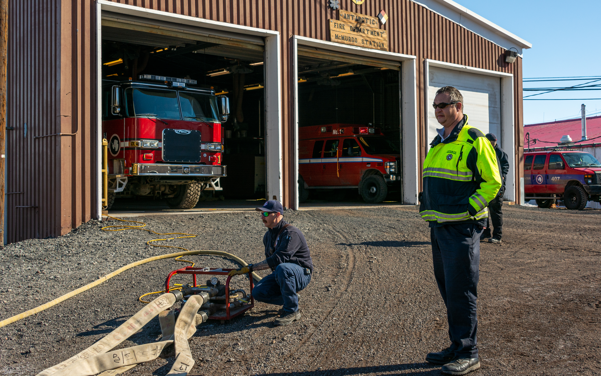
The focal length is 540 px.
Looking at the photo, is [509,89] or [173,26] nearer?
[173,26]

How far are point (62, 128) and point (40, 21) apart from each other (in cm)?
252

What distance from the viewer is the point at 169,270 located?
293 inches

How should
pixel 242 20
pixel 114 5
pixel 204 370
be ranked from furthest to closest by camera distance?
pixel 242 20 → pixel 114 5 → pixel 204 370

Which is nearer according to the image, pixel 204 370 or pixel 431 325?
pixel 204 370

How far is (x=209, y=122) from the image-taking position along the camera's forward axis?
13203mm

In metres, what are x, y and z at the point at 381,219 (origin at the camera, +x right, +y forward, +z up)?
(1.96, 13.07, -0.77)

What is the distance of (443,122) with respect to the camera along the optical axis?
13.5 ft

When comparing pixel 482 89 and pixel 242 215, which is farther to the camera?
pixel 482 89

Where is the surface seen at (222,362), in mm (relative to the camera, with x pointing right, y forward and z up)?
(-630, 4316, -1401)

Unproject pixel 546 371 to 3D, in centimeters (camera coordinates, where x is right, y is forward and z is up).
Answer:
(179, 391, -134)

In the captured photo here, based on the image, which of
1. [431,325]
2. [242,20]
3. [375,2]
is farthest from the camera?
[375,2]

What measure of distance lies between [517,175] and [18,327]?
1738cm

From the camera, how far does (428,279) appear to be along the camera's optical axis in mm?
7074

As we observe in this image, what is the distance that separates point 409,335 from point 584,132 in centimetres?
3981

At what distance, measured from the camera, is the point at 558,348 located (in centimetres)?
438

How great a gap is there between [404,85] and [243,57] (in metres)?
5.22

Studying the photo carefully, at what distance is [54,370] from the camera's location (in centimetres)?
374

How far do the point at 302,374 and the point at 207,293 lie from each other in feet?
5.24

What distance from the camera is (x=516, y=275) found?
288 inches

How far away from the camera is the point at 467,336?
397 centimetres

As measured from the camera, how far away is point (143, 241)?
375 inches

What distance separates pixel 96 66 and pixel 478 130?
8.84m
